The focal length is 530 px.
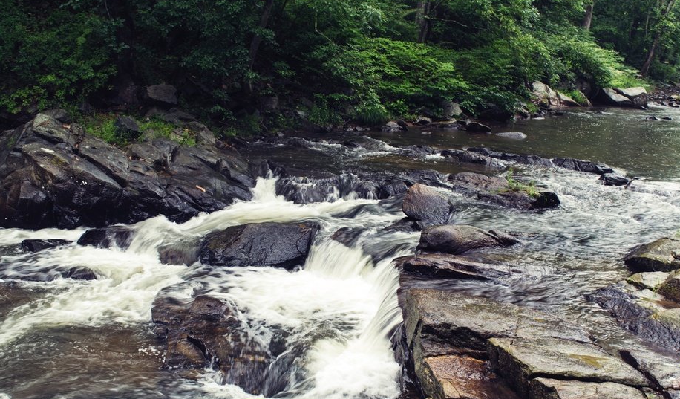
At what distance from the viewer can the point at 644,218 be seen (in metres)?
10.6

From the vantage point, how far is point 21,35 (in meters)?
14.5

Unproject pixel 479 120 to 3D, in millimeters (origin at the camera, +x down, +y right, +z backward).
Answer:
(-3311, 5862, -22153)

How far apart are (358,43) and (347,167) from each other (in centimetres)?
782

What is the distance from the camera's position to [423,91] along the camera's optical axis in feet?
70.2

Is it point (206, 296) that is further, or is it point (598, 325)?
point (206, 296)

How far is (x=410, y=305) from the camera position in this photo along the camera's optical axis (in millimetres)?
6573

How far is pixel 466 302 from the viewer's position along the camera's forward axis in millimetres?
6478

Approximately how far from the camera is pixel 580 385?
4451mm

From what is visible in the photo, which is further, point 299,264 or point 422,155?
point 422,155

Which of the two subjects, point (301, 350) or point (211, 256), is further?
point (211, 256)

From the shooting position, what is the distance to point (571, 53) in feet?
91.7

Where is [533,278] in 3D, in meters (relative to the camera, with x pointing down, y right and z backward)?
(1.15, 2.82, -7.66)

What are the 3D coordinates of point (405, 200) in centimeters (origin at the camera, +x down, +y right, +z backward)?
(2, 134, -1076)

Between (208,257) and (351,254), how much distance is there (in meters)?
2.58

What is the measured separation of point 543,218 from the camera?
1071cm

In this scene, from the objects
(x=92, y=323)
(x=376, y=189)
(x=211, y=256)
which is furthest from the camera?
(x=376, y=189)

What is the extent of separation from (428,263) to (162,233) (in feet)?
18.5

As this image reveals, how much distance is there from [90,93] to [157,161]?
4.04 meters

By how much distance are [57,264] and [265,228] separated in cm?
364

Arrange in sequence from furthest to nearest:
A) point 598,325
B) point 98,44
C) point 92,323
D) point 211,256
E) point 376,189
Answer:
point 98,44 → point 376,189 → point 211,256 → point 92,323 → point 598,325

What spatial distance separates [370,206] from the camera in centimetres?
1173

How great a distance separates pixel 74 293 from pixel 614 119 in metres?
23.3
